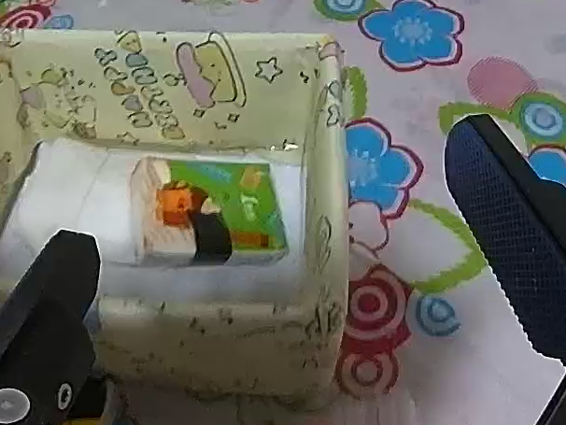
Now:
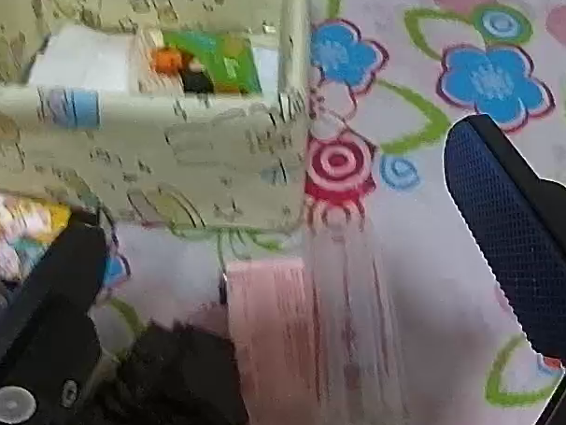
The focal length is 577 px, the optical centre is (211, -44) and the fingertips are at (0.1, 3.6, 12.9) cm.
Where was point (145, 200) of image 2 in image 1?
[155, 374]
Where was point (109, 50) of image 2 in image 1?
[107, 179]
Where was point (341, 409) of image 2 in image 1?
out of view
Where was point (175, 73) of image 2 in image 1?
[185, 220]
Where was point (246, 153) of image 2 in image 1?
[273, 353]
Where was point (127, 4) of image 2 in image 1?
[126, 119]
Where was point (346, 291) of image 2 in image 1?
out of view
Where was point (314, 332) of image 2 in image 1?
out of view
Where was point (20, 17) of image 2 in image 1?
[3, 133]
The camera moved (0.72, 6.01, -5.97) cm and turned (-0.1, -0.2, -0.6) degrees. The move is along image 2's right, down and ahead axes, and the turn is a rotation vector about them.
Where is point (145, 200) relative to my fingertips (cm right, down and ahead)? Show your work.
Match in image 1: (155, 374)
Lens distortion: too large to triangulate
Depth ≈ 25.6 cm
Right of the camera ≈ -3.2 cm
Down from the camera ≈ 11.6 cm
Offset = (right, down, depth) - fingertips = (-3.2, 11.6, 25.6) - (0.1, 3.6, 12.9) = (-3.3, 8.0, 12.7) cm
If I closed now, would that point be between the fingertips? no
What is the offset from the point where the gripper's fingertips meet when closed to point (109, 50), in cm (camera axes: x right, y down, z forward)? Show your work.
Match in image 1: (107, 179)
Lens distortion: too large to triangulate
Depth ≈ 34.9 cm
Right of the camera ≈ -6.3 cm
Down from the camera ≈ 5.8 cm
Offset = (right, down, depth) - fingertips = (-6.3, 5.8, 34.9) - (0.1, 3.6, 12.9) = (-6.4, 2.2, 22.0) cm
If I closed now, would that point be between the fingertips? no
